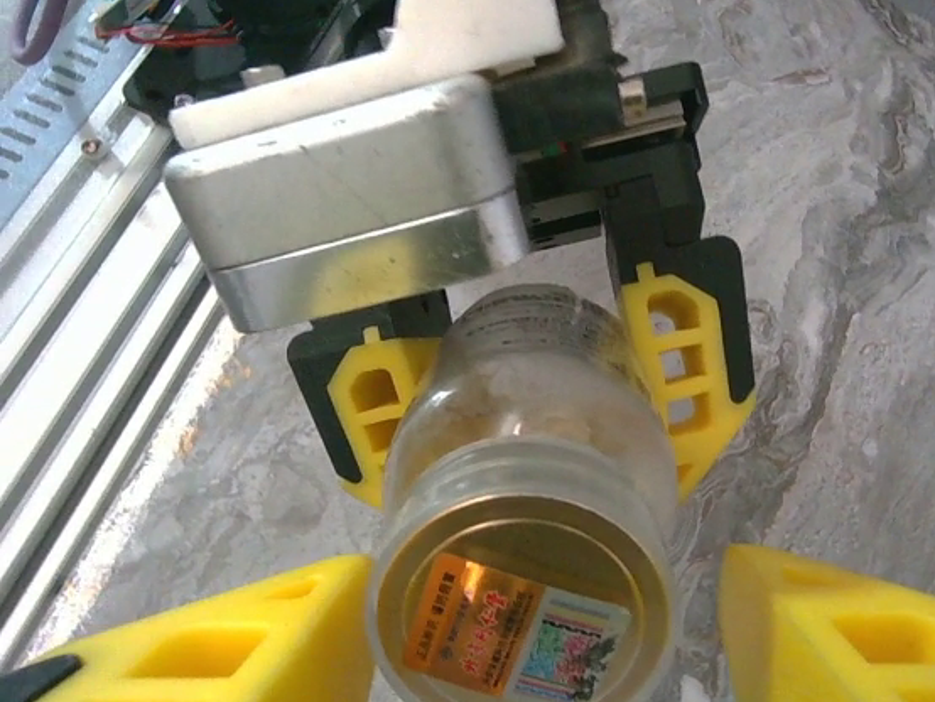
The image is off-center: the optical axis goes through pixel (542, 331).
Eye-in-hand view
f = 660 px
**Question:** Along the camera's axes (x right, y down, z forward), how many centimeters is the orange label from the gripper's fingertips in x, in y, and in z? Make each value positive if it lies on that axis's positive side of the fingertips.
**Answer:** [-0.8, -0.4, -2.0]

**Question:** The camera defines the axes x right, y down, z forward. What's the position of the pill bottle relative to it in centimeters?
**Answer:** [-0.2, 3.0, 7.3]

